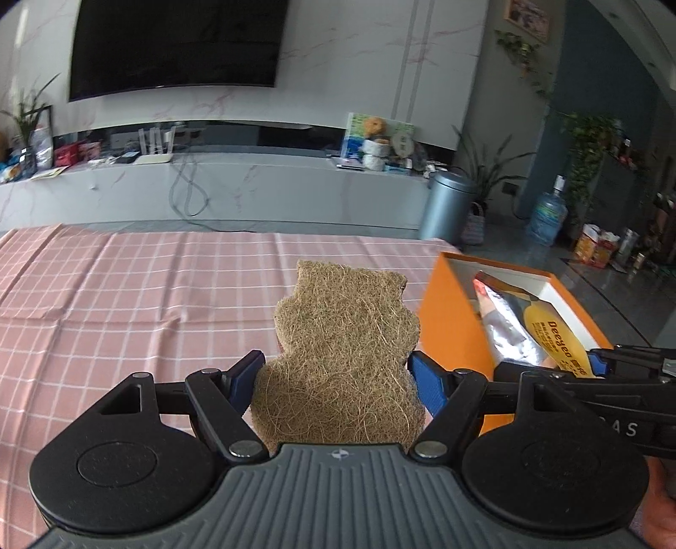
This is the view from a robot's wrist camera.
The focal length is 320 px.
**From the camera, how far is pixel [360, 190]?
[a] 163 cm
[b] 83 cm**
a

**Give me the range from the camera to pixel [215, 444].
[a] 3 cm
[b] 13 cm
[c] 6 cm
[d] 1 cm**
c

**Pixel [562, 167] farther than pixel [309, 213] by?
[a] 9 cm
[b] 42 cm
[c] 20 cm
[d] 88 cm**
b

